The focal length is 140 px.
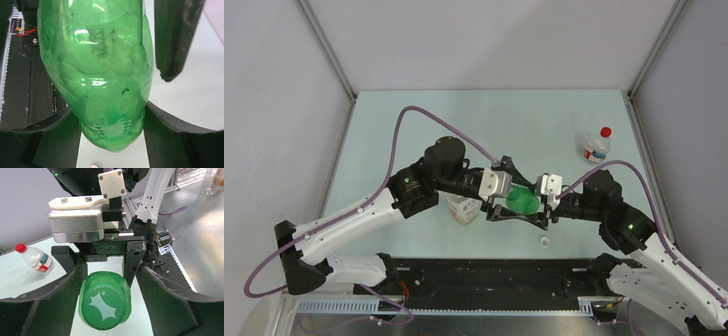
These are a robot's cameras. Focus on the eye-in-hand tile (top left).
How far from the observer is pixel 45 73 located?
39.5 centimetres

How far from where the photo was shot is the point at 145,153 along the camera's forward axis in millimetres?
363

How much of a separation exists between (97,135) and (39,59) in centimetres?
39.3

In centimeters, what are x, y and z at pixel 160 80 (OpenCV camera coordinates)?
(16.3, -1.6, 47.3)

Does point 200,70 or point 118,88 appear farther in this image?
point 200,70

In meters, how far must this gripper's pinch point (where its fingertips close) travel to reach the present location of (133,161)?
0.274

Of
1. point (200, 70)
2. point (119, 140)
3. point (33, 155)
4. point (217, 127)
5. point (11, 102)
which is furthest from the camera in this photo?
point (200, 70)

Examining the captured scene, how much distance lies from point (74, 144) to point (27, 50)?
407 millimetres

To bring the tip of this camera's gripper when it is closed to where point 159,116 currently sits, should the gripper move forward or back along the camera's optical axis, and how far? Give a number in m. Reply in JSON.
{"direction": "back", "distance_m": 0.058}

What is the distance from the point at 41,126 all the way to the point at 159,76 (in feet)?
1.492

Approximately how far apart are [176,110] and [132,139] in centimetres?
37.8

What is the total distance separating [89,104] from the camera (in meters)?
0.068

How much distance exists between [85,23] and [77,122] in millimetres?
84

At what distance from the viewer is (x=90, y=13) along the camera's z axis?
54mm

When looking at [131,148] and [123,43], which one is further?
[131,148]

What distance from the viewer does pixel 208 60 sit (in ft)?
1.858

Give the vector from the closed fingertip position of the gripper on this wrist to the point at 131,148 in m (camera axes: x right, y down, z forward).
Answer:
(0.049, 0.151, 0.212)

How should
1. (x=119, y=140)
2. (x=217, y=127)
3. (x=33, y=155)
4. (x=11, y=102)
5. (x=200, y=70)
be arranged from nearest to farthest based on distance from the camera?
(x=33, y=155), (x=119, y=140), (x=11, y=102), (x=217, y=127), (x=200, y=70)

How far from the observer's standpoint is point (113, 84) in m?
0.064

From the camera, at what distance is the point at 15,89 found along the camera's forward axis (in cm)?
35.7

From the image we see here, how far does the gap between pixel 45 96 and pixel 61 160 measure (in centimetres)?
32.3

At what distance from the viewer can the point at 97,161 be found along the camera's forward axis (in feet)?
1.094

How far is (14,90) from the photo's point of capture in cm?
35.6

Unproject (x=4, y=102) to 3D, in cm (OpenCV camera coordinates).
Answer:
(-27.4, 4.5, 33.9)

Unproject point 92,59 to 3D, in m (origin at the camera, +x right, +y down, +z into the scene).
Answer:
(-0.009, -0.011, 0.059)

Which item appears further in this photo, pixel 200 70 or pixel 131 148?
pixel 200 70

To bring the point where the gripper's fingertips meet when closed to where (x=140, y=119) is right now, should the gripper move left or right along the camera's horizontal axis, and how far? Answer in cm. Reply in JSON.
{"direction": "right", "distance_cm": 2.2}
